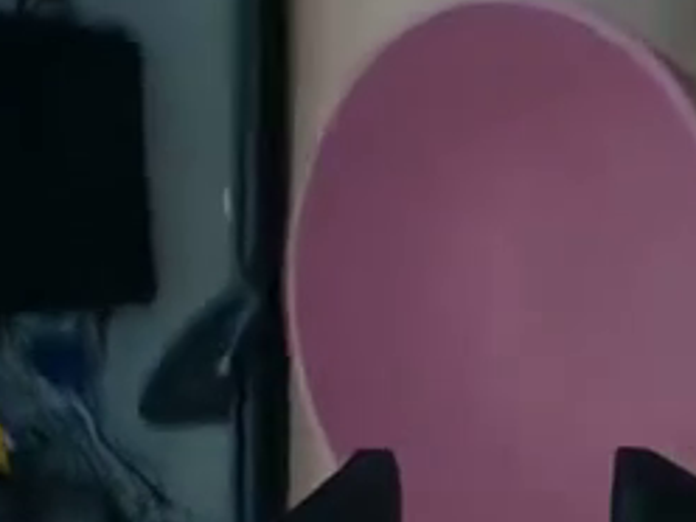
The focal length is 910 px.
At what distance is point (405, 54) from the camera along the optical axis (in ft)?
0.800

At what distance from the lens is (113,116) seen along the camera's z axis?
1.964 metres

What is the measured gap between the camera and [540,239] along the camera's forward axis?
0.275 m

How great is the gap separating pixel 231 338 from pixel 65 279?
5.238 ft

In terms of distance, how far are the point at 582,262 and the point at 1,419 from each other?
8.167 feet

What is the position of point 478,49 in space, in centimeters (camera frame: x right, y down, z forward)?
(3.4, -5.4, 23.4)

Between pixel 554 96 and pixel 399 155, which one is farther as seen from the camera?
pixel 399 155

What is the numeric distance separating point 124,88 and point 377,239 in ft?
5.914

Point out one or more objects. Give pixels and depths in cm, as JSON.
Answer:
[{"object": "pink bowl", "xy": [514, 282], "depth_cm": 28.0}]

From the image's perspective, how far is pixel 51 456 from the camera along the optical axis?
2.399 m

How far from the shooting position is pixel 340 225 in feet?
0.900

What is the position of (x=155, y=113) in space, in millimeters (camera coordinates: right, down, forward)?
(-397, -306, 1984)

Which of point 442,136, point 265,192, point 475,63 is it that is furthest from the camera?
point 265,192

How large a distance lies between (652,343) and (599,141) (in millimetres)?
59

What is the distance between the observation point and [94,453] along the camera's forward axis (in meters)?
2.227

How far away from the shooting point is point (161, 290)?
2005 millimetres

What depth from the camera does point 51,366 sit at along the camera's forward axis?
7.755 feet

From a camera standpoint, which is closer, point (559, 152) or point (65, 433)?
point (559, 152)
